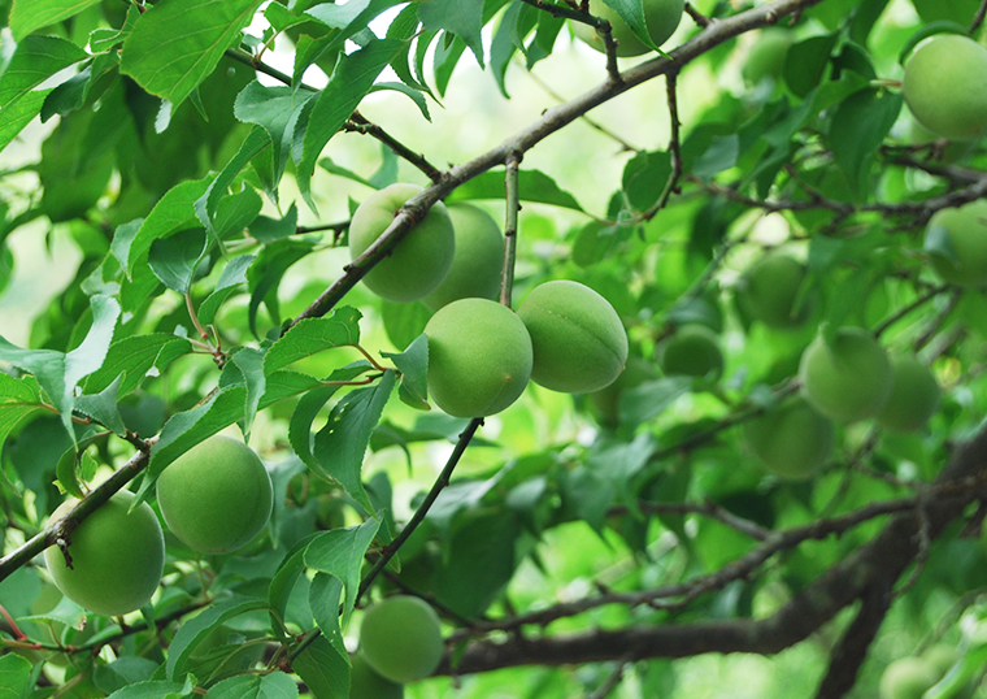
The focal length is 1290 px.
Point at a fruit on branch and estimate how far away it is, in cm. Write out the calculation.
Pixel: (111, 556)
Edge pixels: (77, 603), (147, 504)
Apparent size = √((147 − 77)² + (603 − 504)²) = 121 px
Physical size ≈ 4.3 cm
Distance from the camera = focal length × physical size ÷ apparent size = 1290 × 4.3 ÷ 121 = 45.8 cm
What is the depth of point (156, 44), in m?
0.41
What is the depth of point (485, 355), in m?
0.42
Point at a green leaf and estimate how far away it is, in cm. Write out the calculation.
Pixel: (338, 104)
Edge pixels: (299, 187), (382, 39)
Apparent size = √((382 − 299)² + (187 − 39)²) = 170 px
Physical size ≈ 5.6 cm
Distance from the camera = focal length × physical size ÷ apparent size = 1290 × 5.6 ÷ 170 = 42.5 cm
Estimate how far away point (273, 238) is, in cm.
52.2
